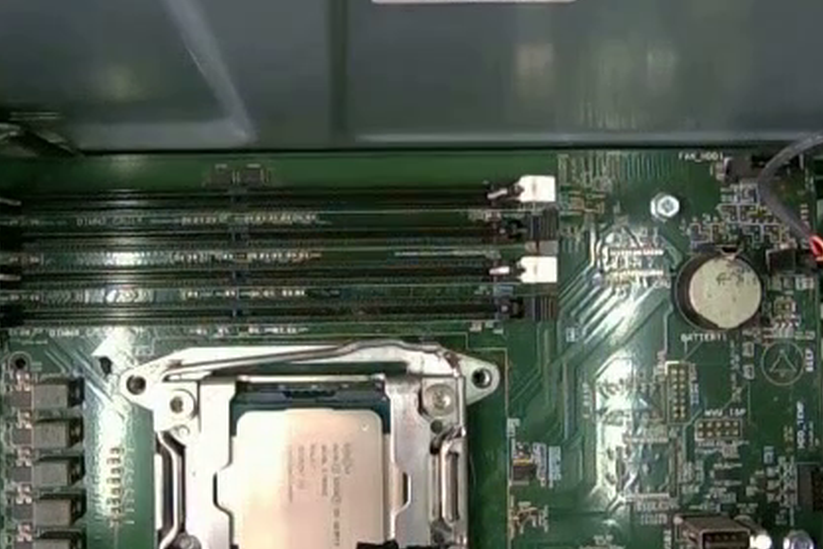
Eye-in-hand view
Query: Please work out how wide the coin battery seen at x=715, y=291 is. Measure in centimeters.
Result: 2 cm
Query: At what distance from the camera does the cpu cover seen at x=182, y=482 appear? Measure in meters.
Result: 0.21 m
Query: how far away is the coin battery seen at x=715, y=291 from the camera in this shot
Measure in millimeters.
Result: 211 mm
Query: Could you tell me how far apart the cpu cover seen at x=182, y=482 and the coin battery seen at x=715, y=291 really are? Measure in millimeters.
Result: 152 mm
